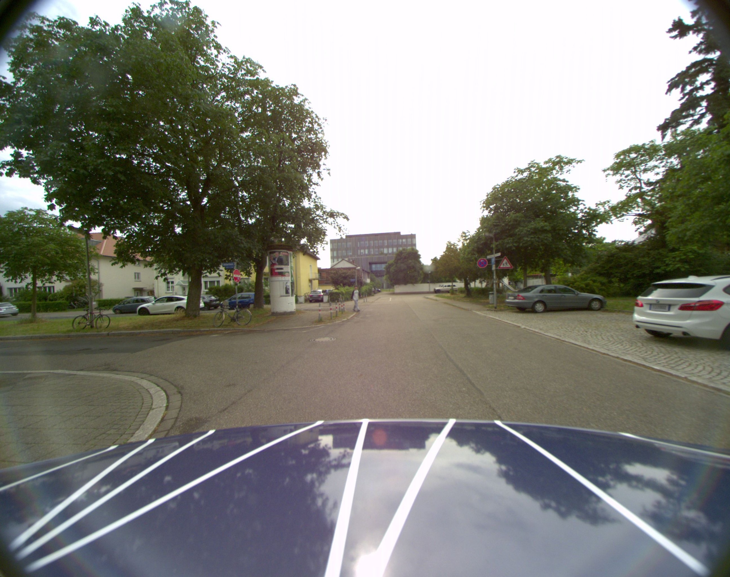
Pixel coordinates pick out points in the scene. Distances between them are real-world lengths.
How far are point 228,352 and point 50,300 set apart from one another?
42.5 metres

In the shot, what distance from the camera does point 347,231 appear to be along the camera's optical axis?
757 inches

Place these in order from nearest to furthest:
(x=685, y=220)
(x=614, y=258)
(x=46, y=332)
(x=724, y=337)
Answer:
1. (x=724, y=337)
2. (x=685, y=220)
3. (x=46, y=332)
4. (x=614, y=258)

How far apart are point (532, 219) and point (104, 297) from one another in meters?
48.2

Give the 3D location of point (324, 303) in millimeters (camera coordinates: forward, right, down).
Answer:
(28985, -4704, 1312)

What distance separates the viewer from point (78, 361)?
6.87 meters

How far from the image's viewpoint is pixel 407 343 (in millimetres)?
7435

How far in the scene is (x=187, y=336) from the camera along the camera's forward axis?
34.6 feet

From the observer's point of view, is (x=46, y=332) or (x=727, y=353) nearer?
(x=727, y=353)

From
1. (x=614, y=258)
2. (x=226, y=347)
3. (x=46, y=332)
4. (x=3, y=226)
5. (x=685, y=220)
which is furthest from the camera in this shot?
(x=614, y=258)

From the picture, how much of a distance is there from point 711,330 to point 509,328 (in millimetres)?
4930

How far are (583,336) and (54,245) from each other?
2617cm

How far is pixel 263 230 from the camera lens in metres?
14.9

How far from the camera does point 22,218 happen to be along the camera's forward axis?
14760 millimetres

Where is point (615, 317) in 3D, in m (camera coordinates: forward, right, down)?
(11.12, 10.79, 1.11)

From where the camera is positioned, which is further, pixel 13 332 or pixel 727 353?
pixel 13 332

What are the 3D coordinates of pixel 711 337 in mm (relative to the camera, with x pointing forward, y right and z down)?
(5295, 7125, 951)

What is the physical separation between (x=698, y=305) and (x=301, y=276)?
104 feet

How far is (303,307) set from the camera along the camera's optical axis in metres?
25.3

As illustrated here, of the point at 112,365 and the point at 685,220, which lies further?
the point at 685,220

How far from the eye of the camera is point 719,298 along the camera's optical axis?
17.6 feet

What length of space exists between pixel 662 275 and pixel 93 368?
29.9 m

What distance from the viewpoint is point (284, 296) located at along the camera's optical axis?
573 inches
